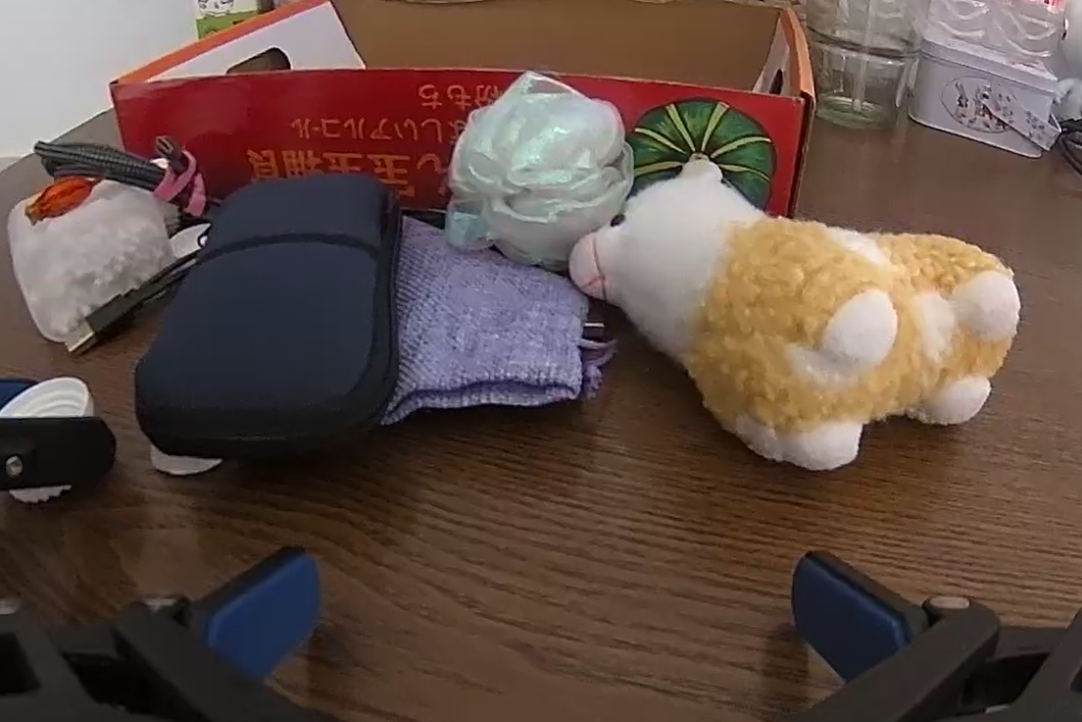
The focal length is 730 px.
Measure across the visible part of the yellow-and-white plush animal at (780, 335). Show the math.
Real size ≈ 6.0 cm
Opposite edges: (747, 446), (816, 221)
Apparent size = √((816 − 747)² + (446 − 221)²) = 235 px
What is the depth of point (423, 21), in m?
0.459
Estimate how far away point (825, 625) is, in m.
0.115
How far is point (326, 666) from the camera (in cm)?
14.4
